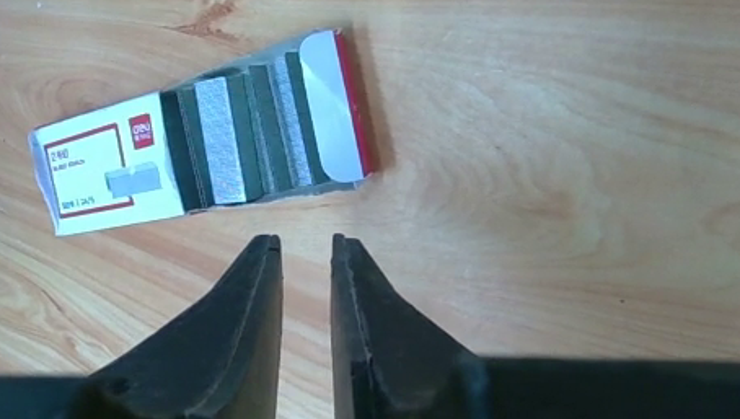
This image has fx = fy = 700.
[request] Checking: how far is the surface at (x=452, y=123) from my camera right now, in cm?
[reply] ~17.0cm
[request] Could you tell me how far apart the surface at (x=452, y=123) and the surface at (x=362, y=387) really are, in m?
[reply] ~0.108m
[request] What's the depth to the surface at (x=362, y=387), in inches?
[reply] ~2.8in
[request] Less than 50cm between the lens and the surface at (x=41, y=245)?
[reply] Yes
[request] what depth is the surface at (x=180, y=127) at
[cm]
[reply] ~20.3cm
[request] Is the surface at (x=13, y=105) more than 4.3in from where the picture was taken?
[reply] Yes
